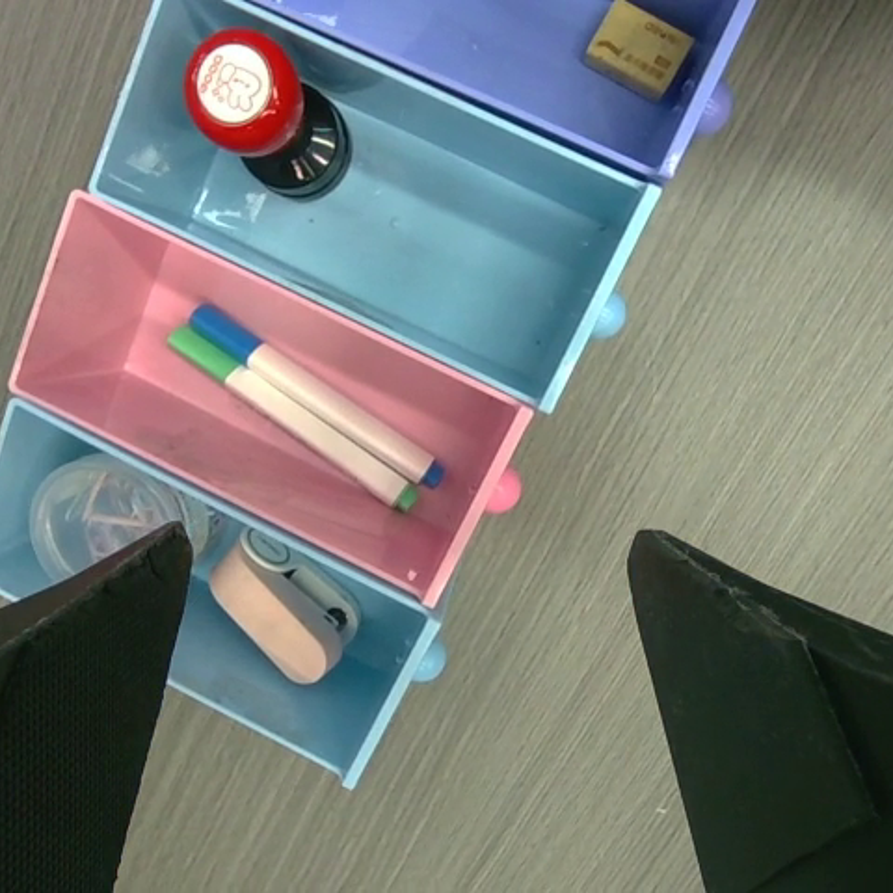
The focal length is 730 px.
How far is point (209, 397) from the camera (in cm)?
31.5
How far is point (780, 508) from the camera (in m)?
0.296
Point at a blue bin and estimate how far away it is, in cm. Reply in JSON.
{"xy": [471, 237], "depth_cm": 29.1}
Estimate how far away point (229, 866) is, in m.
0.357
